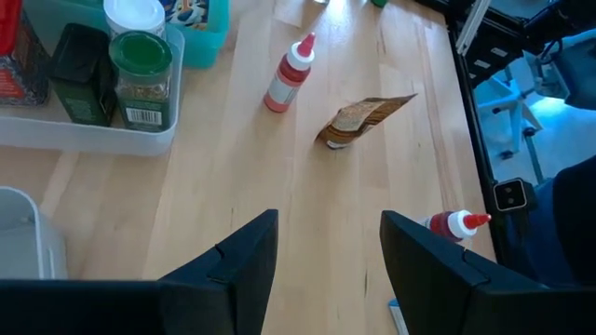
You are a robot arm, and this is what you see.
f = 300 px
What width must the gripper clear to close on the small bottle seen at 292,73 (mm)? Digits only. 32
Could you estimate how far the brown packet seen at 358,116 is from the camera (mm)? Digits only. 345
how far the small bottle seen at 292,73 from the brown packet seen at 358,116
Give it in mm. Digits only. 89
